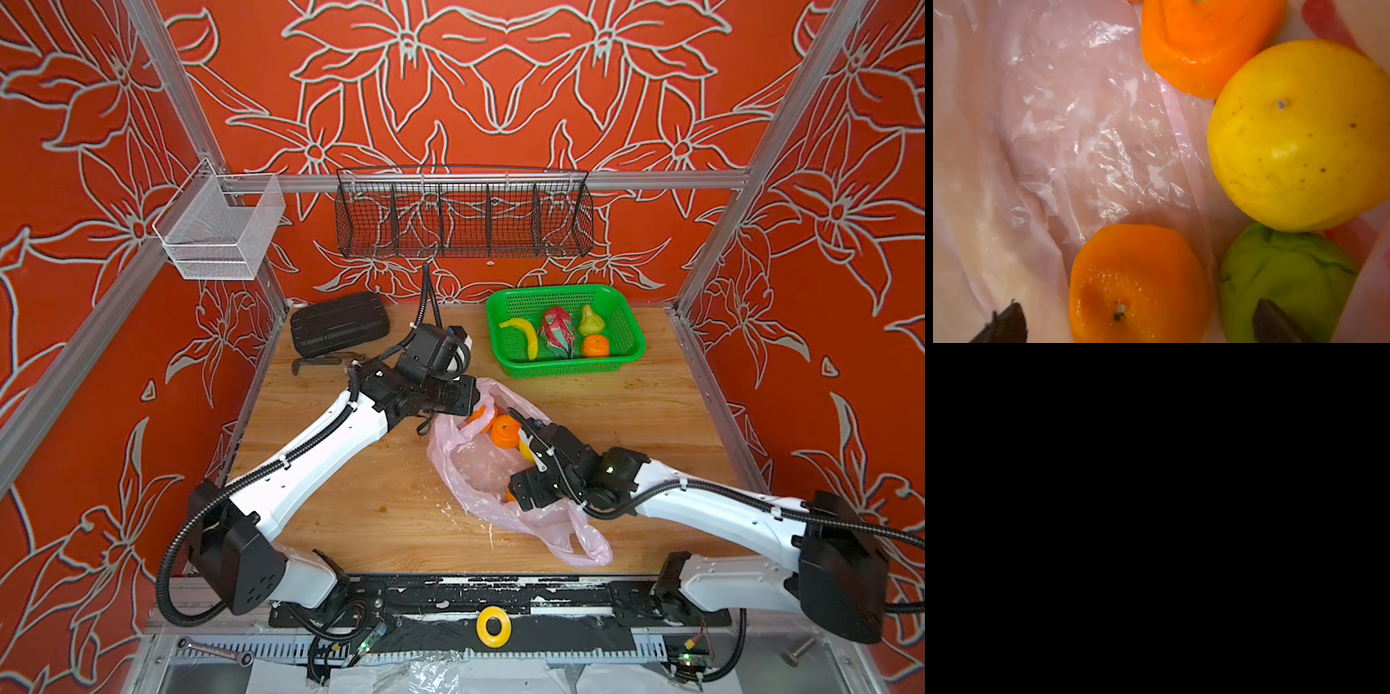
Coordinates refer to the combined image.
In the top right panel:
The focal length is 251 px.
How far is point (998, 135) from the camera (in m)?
0.192
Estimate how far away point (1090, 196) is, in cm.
17.6
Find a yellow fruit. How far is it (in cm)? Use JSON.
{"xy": [1310, 132], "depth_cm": 8.9}
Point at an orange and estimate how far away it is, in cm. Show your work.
Position in the image: (1137, 303)
Opposite edges: (1069, 303), (1211, 306)
Size in pixels = √((1211 − 1069)² + (306 − 303)²) = 142 px
True size ≈ 7.3 cm
Depth = focal length × true size / size in pixels = 251 × 7.3 / 142 = 12.9 cm
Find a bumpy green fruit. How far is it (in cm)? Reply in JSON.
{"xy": [1292, 272], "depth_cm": 10.3}
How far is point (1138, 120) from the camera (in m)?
0.172
